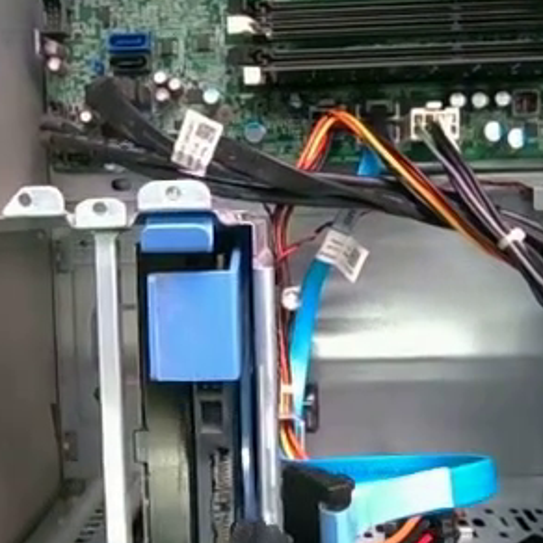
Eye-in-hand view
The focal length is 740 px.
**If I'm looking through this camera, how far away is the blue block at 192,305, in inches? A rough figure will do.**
7 in

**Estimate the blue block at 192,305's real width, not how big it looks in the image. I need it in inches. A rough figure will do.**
1 in

